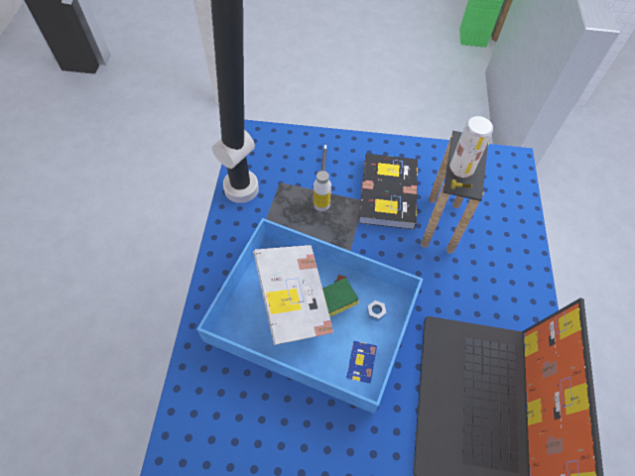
<question>How far away does the sponge seen at (339,297) sit from the point where this was shot? Give it in cm. Leave out the unit.</question>
<answer>110.1</answer>
<question>Which would the camera see as farther away: the book seen at (389,191) or the spot at (430,429)?</question>
<answer>book seen at (389,191)</answer>
<question>Which is at a greater distance from the camera, the laptop seen at (507,399) or the bottle seen at (321,191)?</question>
<answer>bottle</answer>
<question>Estimate the camera's range to the spot at (526,459). Give it in cm. Leave out the unit.</question>
<answer>96.4</answer>
<question>How much larger is the depth of the spot at (428,124) than that of the spot at (61,362)? Give it in cm. Leave out the unit.</question>
<answer>65.5</answer>
<question>camera to the spot at (280,255) distance pls
Give it in cm. Leave out the unit.</question>
<answer>107.4</answer>
<question>Checking: how far is the spot at (407,195) from my camera right now? Give it in cm. Leave out the unit.</question>
<answer>127.0</answer>
